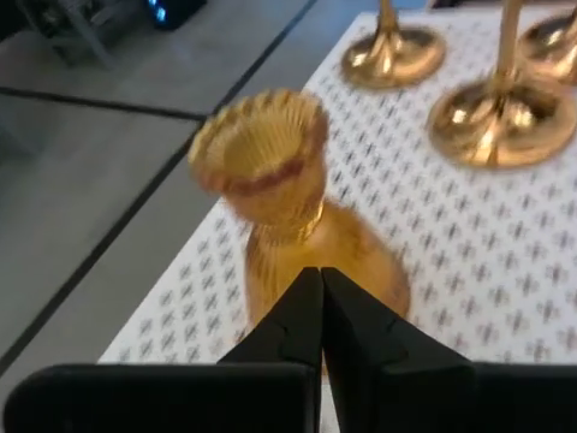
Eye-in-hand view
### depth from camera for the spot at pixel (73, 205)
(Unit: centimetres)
Approximately 188.9 centimetres.

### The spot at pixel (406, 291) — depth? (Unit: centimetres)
Maybe 15.0 centimetres.

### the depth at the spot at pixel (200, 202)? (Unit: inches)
Close to 63.5 inches.

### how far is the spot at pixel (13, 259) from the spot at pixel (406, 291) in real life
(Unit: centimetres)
Somewhere around 210.7 centimetres.

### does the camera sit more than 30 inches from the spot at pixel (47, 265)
Yep

